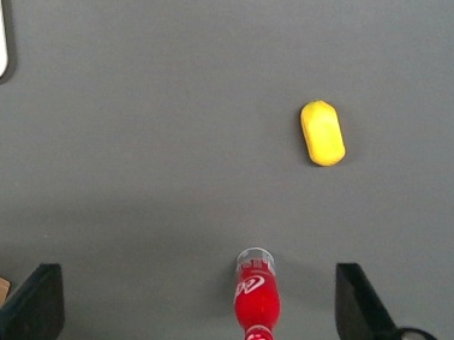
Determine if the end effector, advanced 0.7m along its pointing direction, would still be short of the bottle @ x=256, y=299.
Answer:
No.
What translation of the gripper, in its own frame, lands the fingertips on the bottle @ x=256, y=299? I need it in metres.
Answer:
0.044m right / 0.194m down / 0.328m forward.
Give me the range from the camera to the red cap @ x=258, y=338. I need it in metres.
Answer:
Around 0.450m.
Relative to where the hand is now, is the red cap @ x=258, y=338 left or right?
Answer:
Right.
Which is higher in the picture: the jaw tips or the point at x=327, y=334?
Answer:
The jaw tips.
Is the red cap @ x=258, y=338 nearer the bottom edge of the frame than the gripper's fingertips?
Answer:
Yes.
